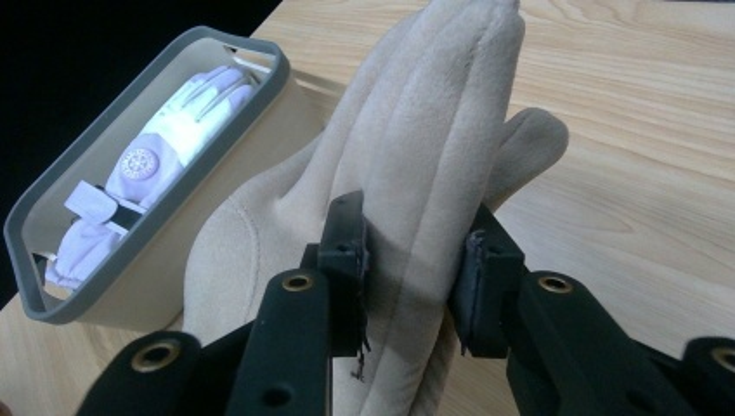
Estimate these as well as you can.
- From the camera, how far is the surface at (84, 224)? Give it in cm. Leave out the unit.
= 31.2
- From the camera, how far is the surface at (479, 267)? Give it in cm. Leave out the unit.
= 7.6
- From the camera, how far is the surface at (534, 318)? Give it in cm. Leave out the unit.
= 6.4
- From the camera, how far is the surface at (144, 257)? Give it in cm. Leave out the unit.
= 26.8
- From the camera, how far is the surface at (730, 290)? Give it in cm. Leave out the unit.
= 18.4
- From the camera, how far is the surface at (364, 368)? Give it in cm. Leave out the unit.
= 9.4
